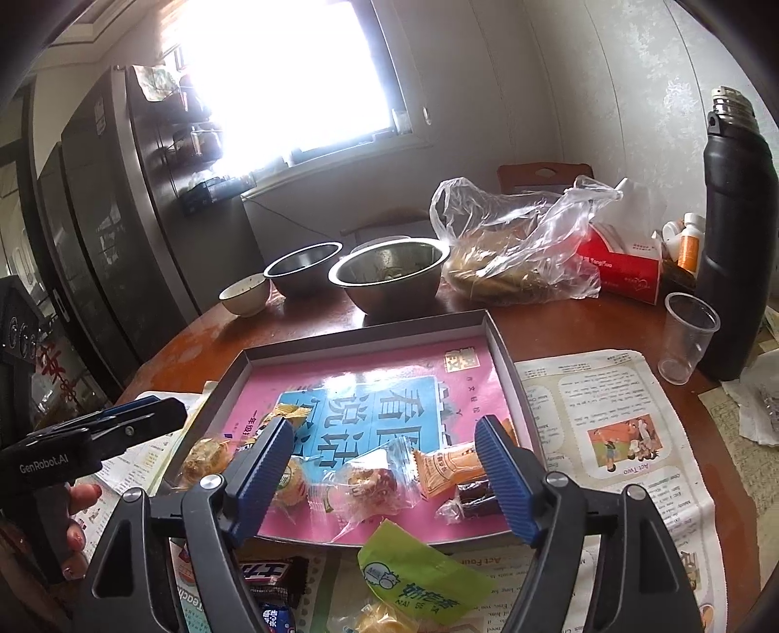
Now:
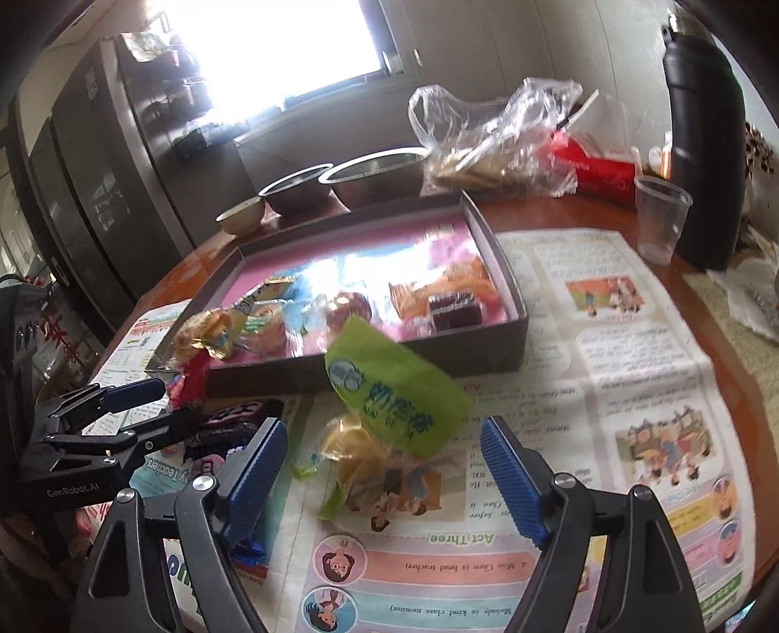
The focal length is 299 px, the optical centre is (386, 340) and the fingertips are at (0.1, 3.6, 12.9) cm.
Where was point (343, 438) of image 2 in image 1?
[380, 627]
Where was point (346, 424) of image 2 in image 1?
[382, 615]
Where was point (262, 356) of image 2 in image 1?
[283, 517]
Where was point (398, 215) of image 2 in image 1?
[416, 335]
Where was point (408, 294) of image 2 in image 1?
[435, 472]
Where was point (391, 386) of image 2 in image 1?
[423, 586]
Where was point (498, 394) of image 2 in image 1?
[517, 569]
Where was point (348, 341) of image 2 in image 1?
[381, 544]
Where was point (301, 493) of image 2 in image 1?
out of view
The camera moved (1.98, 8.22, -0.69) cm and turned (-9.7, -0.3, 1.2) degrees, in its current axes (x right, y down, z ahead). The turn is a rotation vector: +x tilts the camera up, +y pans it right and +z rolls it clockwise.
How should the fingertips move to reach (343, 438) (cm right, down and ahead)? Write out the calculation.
Same point in image 1: (380, 627)
Lens distortion: too large to triangulate
Estimated depth ≈ 12.8 cm
Right of the camera ≈ -1.9 cm
Down from the camera ≈ 4.4 cm
Offset = (right, down, depth) − fingertips = (-1.9, 4.4, 12.8) − (0.1, 3.6, 12.9) = (-2.0, 0.8, -0.1) cm
Between the fingers? maybe
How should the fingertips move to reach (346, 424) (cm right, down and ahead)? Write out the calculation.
Same point in image 1: (382, 615)
Lens distortion: too large to triangulate
Estimated depth ≈ 13.3 cm
Right of the camera ≈ -1.8 cm
Down from the camera ≈ 3.9 cm
Offset = (right, down, depth) − fingertips = (-1.8, 3.9, 13.3) − (0.1, 3.6, 12.9) = (-1.9, 0.3, 0.4) cm
Between the fingers? yes
